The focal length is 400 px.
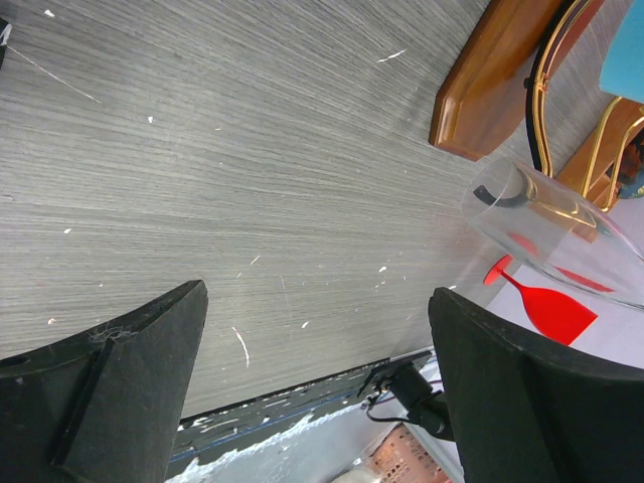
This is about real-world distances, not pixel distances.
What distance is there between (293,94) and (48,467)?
0.689 feet

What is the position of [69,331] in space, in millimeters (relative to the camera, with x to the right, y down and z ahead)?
(-156, 55, 242)

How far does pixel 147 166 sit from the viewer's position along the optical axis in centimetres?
20.7

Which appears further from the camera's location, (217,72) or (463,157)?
(463,157)

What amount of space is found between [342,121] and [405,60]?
0.196 ft

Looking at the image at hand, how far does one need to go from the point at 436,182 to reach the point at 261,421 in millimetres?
364

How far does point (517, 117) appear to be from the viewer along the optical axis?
1.246 feet

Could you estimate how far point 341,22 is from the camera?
22.3 cm

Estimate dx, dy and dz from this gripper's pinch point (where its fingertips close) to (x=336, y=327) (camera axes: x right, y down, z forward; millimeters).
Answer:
(20, 83, 318)

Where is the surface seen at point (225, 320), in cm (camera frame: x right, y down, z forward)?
(-8.0, 6.5, 33.0)

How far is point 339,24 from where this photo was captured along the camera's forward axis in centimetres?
22.3

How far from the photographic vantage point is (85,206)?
20.0 centimetres

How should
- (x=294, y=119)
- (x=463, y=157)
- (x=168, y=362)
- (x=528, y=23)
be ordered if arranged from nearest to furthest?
1. (x=168, y=362)
2. (x=294, y=119)
3. (x=528, y=23)
4. (x=463, y=157)

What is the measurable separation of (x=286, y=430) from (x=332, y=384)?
3.65 inches

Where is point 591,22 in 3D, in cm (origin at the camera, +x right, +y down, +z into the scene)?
(26.5, -21.6, 38.3)

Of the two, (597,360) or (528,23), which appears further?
(528,23)

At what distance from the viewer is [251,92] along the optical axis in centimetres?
21.6

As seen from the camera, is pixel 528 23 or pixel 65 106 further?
pixel 528 23

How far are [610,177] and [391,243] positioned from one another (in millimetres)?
416

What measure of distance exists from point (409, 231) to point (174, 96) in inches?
11.53

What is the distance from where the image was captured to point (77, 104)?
171 mm

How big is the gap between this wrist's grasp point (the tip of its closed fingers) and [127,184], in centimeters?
12.5

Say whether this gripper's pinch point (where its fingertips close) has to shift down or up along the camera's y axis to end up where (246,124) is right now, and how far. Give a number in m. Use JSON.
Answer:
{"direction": "up", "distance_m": 0.085}

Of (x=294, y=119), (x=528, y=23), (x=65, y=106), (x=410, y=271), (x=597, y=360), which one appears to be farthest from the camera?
(x=410, y=271)

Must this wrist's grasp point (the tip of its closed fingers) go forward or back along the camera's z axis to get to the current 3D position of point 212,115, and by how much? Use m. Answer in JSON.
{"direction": "forward", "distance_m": 0.062}

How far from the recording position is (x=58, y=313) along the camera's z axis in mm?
230

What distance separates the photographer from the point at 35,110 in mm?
163
